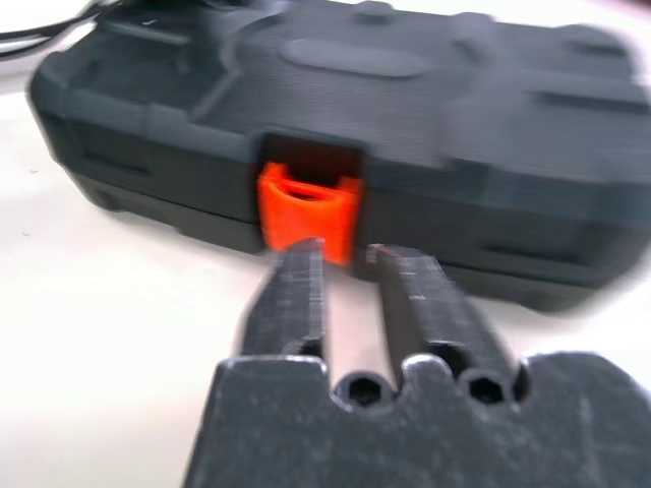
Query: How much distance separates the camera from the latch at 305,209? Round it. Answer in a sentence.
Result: It's about 0.12 metres away.
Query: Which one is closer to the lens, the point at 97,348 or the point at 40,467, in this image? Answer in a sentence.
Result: The point at 40,467 is closer.
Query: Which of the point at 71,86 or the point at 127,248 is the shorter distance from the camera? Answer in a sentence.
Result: The point at 71,86 is the nearer one.
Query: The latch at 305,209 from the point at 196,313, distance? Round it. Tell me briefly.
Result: Best guess: 0.07 metres.
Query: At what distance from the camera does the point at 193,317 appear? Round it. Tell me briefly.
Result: 0.16 metres.
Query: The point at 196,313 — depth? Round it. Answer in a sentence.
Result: It's 0.16 metres away.
